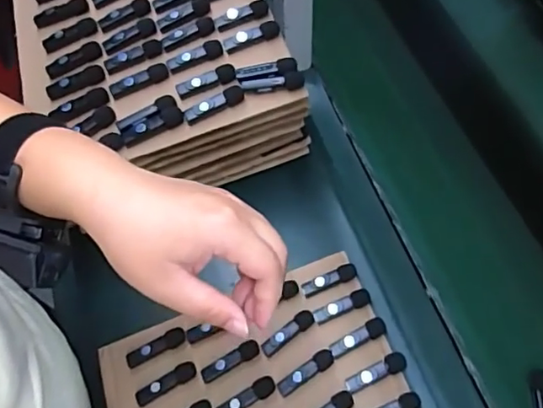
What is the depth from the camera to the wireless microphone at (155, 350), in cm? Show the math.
Edge pixels: (127, 364), (185, 332)
Physical span parallel to the image plane ≈ 7.2 cm
Apparent span = √((185 − 127)² + (364 − 332)²) = 66 px
Focal length ≈ 530 px
Distance from the camera = focal length × physical span ÷ apparent span = 530 × 7.2 ÷ 66 = 57.8 cm
